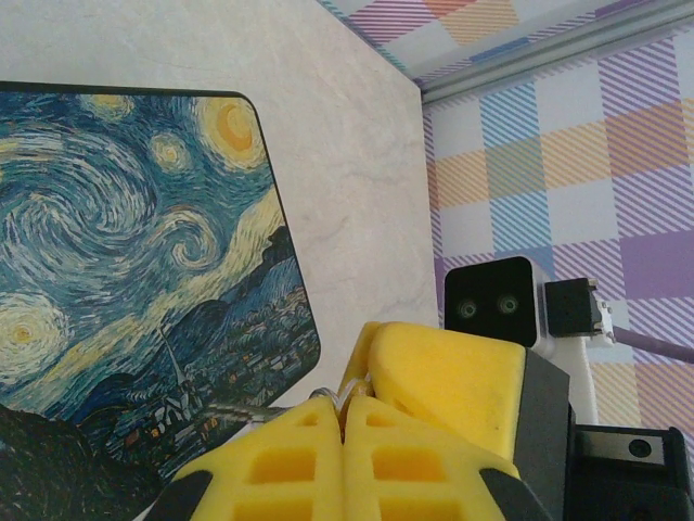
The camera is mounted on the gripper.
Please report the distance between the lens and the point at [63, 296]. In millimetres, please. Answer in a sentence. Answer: The camera sees the point at [63, 296] at a depth of 163 mm.
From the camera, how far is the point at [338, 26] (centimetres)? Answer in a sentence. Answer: The distance between the lens and the point at [338, 26] is 51.4 cm.
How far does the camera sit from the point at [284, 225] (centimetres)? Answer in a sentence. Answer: The camera sees the point at [284, 225] at a depth of 27.2 cm.
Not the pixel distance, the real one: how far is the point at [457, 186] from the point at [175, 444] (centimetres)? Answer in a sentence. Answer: The actual distance between the point at [457, 186] and the point at [175, 444] is close to 65.5 cm.
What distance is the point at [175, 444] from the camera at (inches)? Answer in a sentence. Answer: The point at [175, 444] appears at a camera distance of 7.7 in.
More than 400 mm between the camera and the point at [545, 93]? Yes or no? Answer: yes
